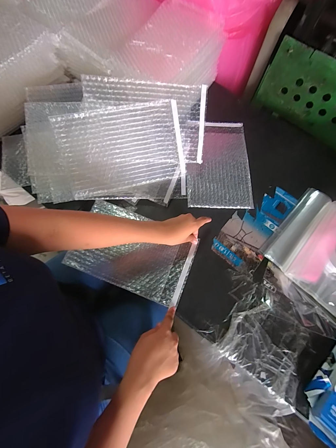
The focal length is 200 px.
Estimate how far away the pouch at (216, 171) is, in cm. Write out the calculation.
Opposite edges: (220, 123), (220, 208)
True size ≈ 25.4 cm
Size in the image = 208 - 123 = 85 px
Distance from the camera = focal length × true size / size in the image = 200 × 25.4 / 85 = 59.8 cm
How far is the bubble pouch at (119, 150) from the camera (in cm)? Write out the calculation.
Opposite edges: (56, 143), (188, 143)
True size ≈ 32.7 cm
Size in the image = 188 - 56 = 132 px
Distance from the camera = focal length × true size / size in the image = 200 × 32.7 / 132 = 49.5 cm
